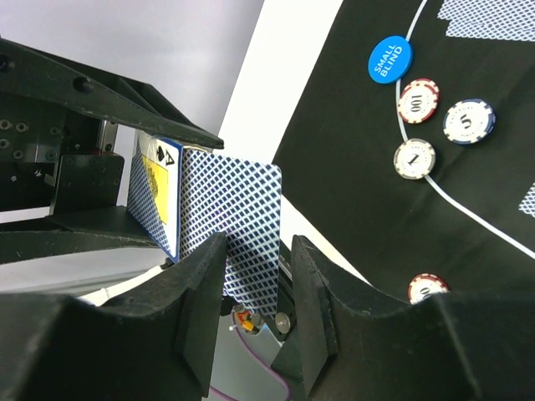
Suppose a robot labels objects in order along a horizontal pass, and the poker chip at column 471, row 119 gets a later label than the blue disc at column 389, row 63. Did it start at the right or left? Left.
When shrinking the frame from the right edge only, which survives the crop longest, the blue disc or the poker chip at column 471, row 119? The blue disc.
